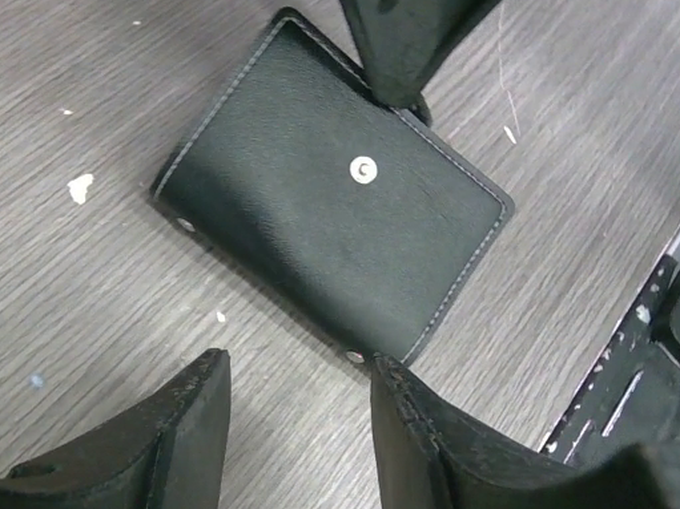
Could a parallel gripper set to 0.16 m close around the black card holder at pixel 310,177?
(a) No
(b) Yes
(b)
